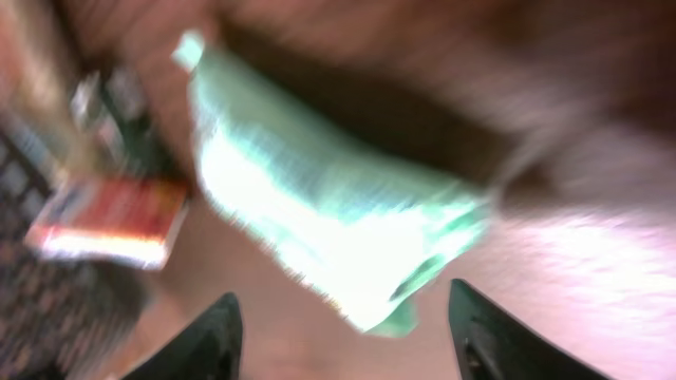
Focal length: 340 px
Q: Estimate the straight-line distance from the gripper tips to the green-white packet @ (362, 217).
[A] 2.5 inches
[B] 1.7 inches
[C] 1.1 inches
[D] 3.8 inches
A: C
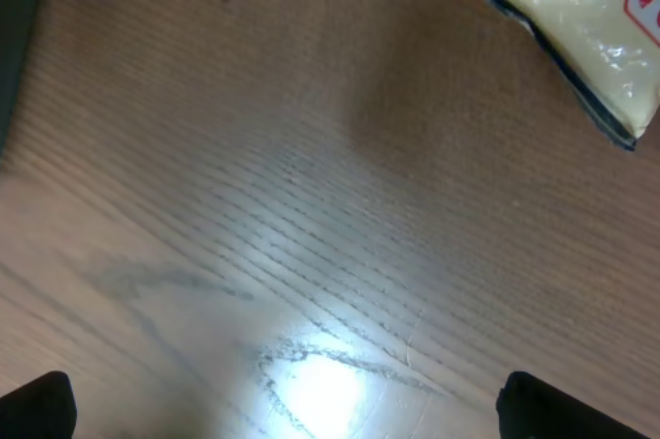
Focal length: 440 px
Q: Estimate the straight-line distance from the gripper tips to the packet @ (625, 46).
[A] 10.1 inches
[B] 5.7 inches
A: B
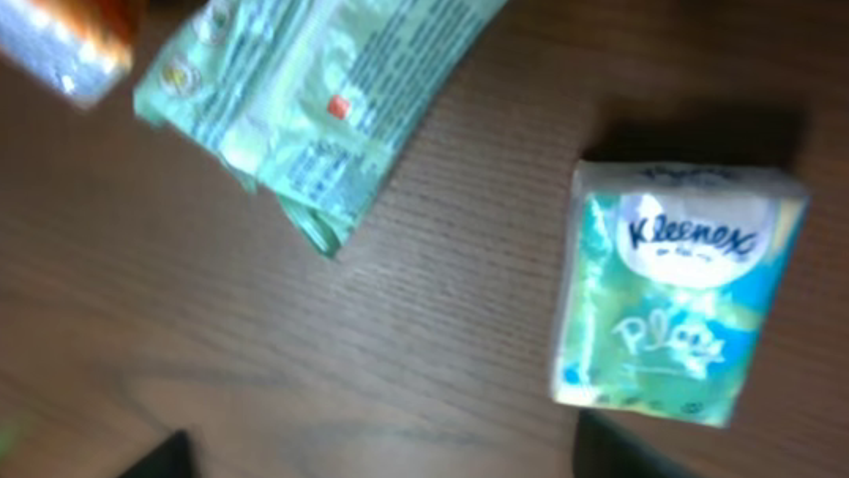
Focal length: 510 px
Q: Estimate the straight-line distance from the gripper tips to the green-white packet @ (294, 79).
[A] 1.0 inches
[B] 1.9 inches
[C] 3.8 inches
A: C
